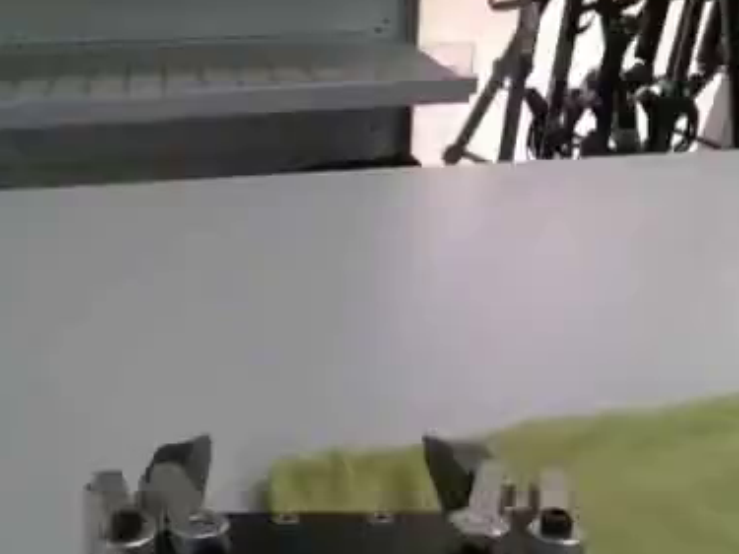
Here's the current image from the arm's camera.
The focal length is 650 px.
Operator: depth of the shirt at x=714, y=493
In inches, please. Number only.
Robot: 9.6
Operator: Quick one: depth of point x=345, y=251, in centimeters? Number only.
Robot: 38.7
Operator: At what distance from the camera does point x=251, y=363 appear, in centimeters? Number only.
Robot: 28.9
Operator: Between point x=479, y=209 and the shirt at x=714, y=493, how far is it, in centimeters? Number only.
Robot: 24.7
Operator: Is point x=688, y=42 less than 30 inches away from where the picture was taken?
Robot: no
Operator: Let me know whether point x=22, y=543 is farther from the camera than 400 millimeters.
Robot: no
